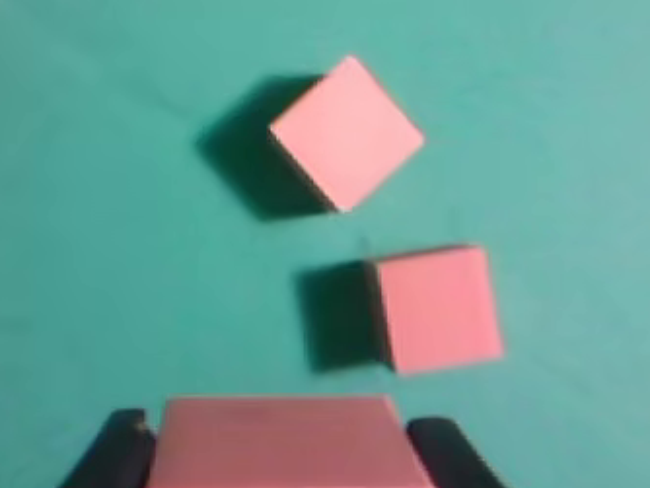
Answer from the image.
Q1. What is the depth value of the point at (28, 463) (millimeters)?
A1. I'd estimate 275 mm.

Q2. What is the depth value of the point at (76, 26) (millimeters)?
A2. I'd estimate 274 mm.

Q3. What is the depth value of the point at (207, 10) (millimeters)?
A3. I'd estimate 278 mm.

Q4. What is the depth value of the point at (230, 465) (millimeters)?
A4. I'd estimate 101 mm.

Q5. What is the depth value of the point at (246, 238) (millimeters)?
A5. I'd estimate 281 mm.

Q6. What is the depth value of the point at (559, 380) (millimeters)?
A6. I'd estimate 299 mm.

